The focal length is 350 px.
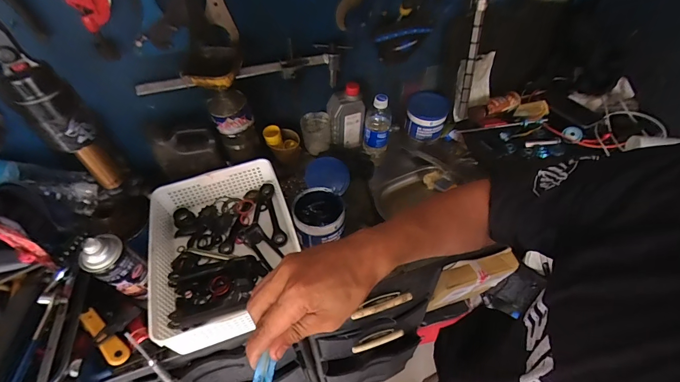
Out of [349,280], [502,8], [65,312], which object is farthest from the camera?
[502,8]

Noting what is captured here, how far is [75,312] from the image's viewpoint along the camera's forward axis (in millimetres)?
602

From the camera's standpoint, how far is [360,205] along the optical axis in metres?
0.786

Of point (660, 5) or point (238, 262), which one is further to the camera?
point (660, 5)

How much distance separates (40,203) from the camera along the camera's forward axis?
624 millimetres

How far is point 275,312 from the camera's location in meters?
0.301

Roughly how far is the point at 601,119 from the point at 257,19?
81.1 centimetres

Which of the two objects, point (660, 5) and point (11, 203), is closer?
point (11, 203)

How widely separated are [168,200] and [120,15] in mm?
344

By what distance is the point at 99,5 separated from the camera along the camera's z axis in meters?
0.523

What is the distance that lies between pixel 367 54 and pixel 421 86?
0.205 metres

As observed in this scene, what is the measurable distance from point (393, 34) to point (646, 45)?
62.0 cm

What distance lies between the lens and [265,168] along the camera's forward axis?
2.445ft

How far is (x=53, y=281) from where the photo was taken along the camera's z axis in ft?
1.935

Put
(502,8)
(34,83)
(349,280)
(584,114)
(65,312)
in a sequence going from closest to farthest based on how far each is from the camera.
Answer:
1. (349,280)
2. (34,83)
3. (65,312)
4. (502,8)
5. (584,114)

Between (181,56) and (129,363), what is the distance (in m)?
0.527

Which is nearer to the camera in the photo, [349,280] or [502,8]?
[349,280]

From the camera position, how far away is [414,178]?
0.827 m

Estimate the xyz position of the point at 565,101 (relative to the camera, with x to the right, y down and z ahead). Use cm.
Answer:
(57.7, -22.9, 89.0)

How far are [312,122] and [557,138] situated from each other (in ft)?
1.913

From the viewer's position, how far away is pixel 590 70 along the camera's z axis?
86.7 cm

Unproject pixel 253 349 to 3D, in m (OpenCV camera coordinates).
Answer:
(-0.077, 0.141, 0.309)

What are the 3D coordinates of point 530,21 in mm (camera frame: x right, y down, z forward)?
(450, -400, 818)
